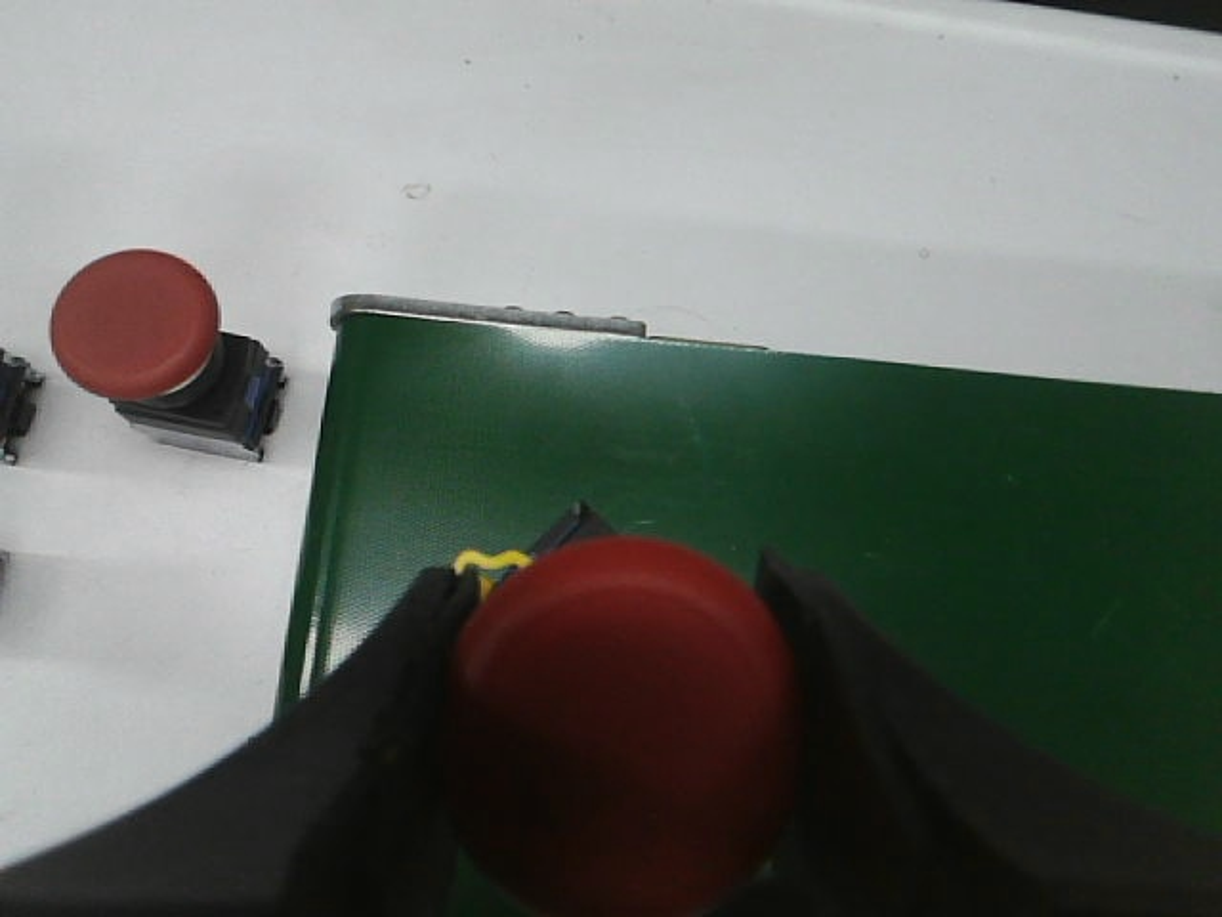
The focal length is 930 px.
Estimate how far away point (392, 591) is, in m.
0.221
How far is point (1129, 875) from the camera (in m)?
0.062
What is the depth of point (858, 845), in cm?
8.7
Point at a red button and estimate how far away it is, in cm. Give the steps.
Location: (138, 316)
Opposite edges: (134, 251), (134, 400)
Apparent size = 400 − 251 = 149 px
True size ≈ 3.7 cm
Distance from the camera = focal length × true size ÷ apparent size = 930 × 3.7 ÷ 149 = 23.1 cm
